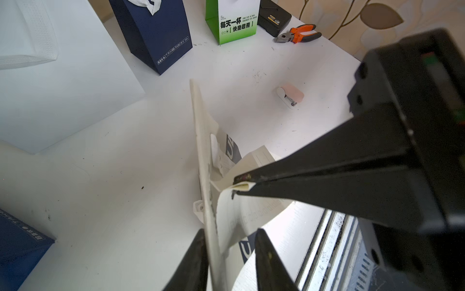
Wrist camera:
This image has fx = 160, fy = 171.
To reach the small pink-and-white stapler at pixel (x=291, y=95), the hand has to go right.
On the wrist cam picture, the small pink-and-white stapler at pixel (x=291, y=95) is away from where the fingers aim, vertically, by 0.4 centimetres up.
